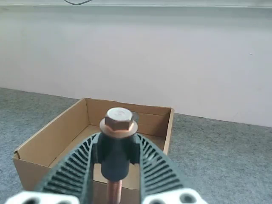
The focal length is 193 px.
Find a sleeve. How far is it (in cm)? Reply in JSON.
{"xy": [115, 163], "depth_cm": 11.5}
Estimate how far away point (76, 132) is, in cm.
37.4
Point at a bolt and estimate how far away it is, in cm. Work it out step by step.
Pixel: (118, 118)
Edges: (105, 118), (133, 118)
Size in pixels = 133 - 105 = 28 px
Real size ≈ 1.6 cm
Depth = focal length * real size / size in pixels = 193 * 1.6 / 28 = 11.0 cm
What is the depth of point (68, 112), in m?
0.340
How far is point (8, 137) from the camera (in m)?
0.386
